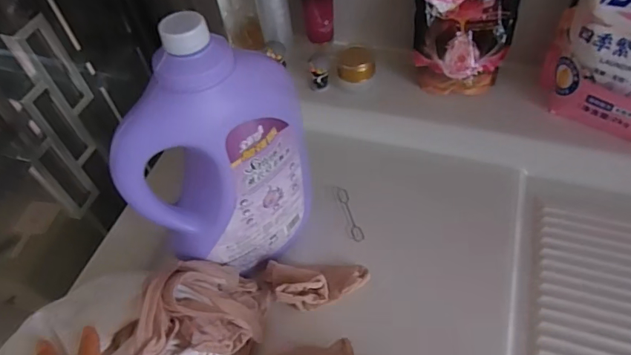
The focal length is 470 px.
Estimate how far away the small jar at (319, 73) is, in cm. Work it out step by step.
Edges: (317, 52), (322, 90)
Real size ≈ 5.4 cm
Size in the image = √((322 - 317)² + (90 - 52)²) = 38 px
Depth = focal length × real size / size in the image = 470 × 5.4 / 38 = 66.8 cm
